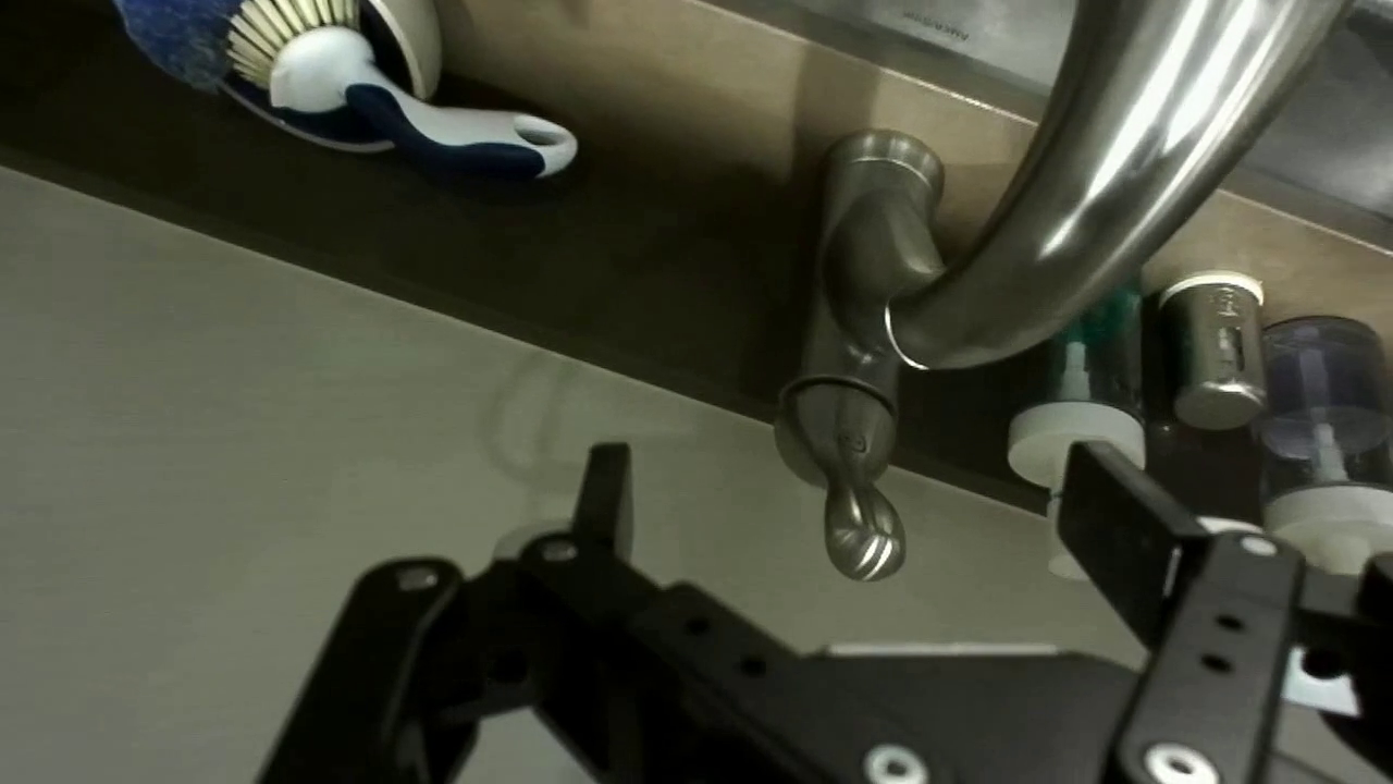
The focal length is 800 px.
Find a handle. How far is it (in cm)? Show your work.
Location: (509, 145)
Endpoints: (444, 170), (464, 109)
Apparent size = √((464 - 444)² + (170 - 109)²) = 64 px
Physical size ≈ 3.1 cm
Distance from the camera = focal length × physical size / apparent size = 800 × 3.1 / 64 = 38.8 cm
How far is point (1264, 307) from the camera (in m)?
0.415
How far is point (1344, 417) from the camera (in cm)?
39.6
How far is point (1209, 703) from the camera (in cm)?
7.6
